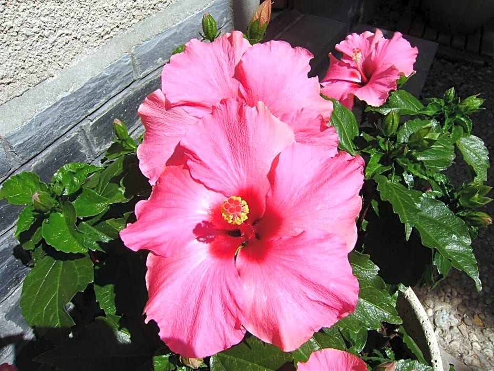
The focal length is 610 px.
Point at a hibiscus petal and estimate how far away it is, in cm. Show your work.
Pixel: (296, 286)
Edges: (243, 322), (346, 253)
Size in the image = sqrt((346 - 243)^2 + (322 - 253)^2) = 124 px
Real size: about 7.4 cm
Distance from the camera = focal length * real size / size in the image = 610 * 7.4 / 124 = 36.4 cm
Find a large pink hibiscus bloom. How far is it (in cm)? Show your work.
Pixel: (248, 234)
Edges: (202, 356), (288, 127)
Size in the image = sqrt((288 - 202)^2 + (356 - 127)^2) = 245 px
Real size: about 15.3 cm
Distance from the camera = focal length * real size / size in the image = 610 * 15.3 / 245 = 38.1 cm
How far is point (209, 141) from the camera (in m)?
0.387
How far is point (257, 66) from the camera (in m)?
0.414
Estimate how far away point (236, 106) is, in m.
0.384
